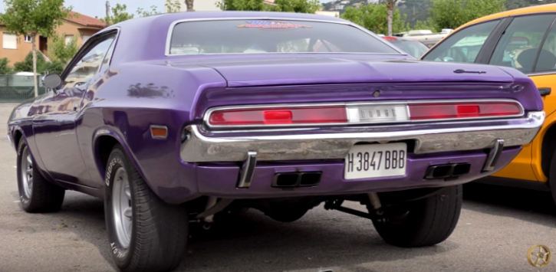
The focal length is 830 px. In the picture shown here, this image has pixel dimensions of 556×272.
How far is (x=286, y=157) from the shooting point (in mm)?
3688

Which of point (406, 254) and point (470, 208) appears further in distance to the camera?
point (470, 208)

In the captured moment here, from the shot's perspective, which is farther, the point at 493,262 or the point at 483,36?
the point at 483,36

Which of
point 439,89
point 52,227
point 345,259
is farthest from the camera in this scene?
point 52,227

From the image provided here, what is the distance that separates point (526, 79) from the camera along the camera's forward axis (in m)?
4.29

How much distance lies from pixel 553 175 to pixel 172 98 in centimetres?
321

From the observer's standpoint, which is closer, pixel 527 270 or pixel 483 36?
pixel 527 270

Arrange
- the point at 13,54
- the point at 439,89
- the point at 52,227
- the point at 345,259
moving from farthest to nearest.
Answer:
the point at 13,54 > the point at 52,227 > the point at 345,259 > the point at 439,89

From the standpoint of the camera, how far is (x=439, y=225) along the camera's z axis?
4.97 m

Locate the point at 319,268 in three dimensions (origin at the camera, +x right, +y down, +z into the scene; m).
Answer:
(0.23, 0.73, 4.57)

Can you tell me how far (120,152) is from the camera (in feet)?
14.2

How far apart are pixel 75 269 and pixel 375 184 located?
1.79 meters

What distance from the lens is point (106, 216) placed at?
4703 mm

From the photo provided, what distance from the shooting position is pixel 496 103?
4191 millimetres

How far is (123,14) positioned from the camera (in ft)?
156

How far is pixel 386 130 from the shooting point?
3.87m

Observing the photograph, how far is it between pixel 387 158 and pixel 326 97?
45 cm

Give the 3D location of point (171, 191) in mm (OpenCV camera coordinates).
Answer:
(-499, 262, 3875)

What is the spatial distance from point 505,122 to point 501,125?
0.04m

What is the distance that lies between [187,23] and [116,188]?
3.55ft

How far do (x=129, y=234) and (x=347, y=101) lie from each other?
1.45 m

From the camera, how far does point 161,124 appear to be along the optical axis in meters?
3.76

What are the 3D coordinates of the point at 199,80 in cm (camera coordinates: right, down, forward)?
(-35, -25, 365)
